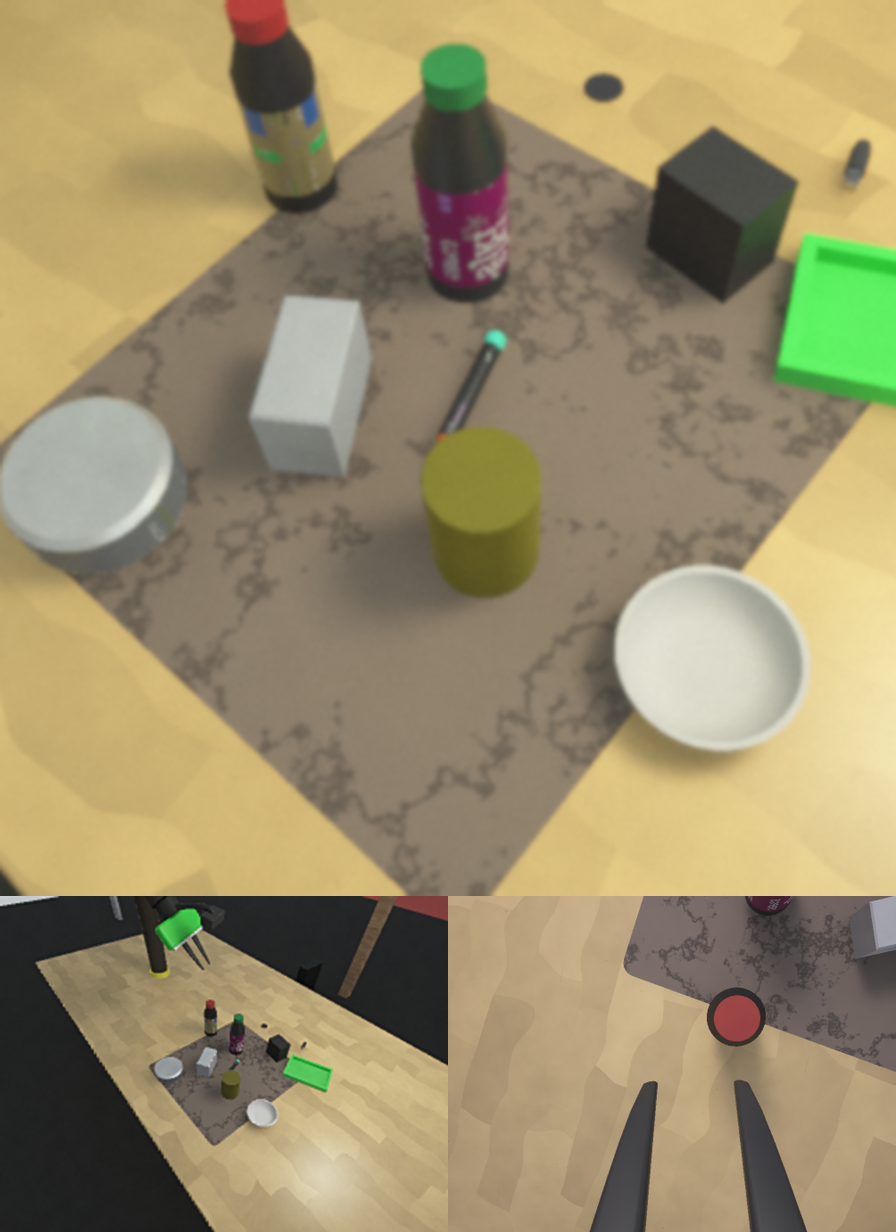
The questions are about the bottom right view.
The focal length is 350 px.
1. how far away is the bottle at (736, 1016) from the camera in this shot
Roughly 0.227 m from the viewpoint.
2. From the spot at pixel (549, 943), how far is the spot at pixel (770, 1030)?
Looks like 0.245 m.
3. How far is the bottle at (736, 1016) away from the spot at pixel (833, 1117)?
~0.194 m
4. At what distance from the camera does the spot at pixel (681, 1153) appear?
It's 0.384 m away.
5. Give me the depth of the spot at pixel (693, 1200).
0.390 m or so.
